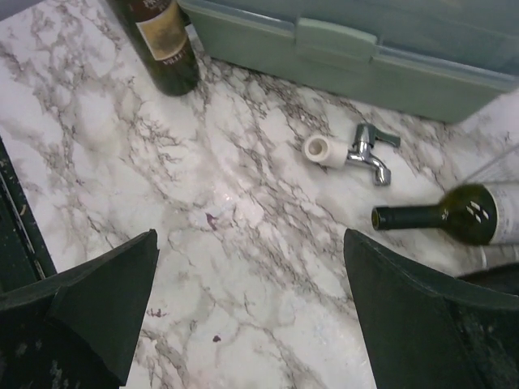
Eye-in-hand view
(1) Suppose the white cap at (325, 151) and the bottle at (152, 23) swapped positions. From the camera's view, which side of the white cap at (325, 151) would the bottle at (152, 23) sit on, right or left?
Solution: Right
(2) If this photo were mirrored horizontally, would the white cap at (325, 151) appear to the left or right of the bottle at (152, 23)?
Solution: Left
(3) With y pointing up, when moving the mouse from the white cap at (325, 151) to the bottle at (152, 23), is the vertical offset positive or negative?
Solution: Positive
